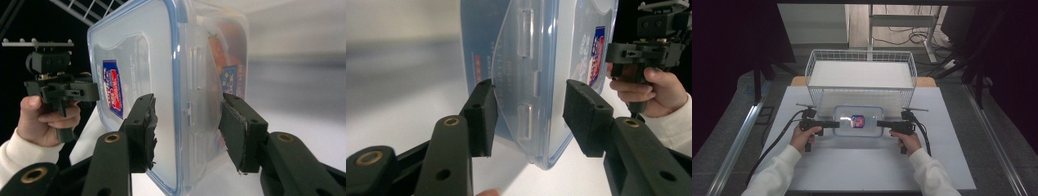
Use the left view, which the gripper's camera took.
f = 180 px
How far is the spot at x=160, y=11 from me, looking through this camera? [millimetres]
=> 89 millimetres or so.
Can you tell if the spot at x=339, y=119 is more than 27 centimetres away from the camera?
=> No
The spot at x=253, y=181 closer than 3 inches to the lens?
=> No
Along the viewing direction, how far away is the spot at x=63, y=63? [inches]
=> It's about 10.9 inches away.
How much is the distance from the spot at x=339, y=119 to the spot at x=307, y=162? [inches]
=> About 3.6 inches.
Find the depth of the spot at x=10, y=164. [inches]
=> About 11.6 inches.
